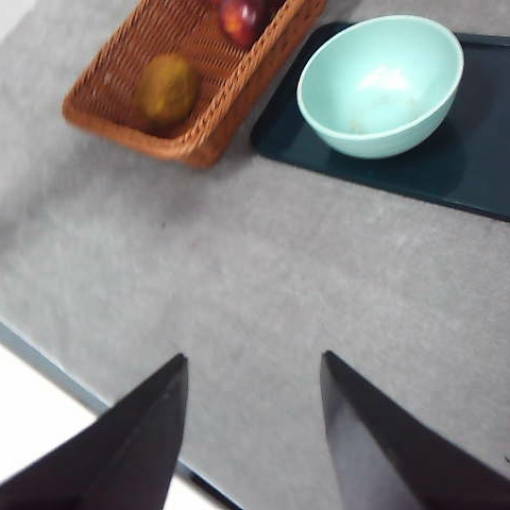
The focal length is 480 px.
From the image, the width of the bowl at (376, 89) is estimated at 119 millimetres.
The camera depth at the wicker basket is 513 millimetres.
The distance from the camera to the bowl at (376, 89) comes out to 416 millimetres.
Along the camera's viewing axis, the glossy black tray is 353 millimetres out.
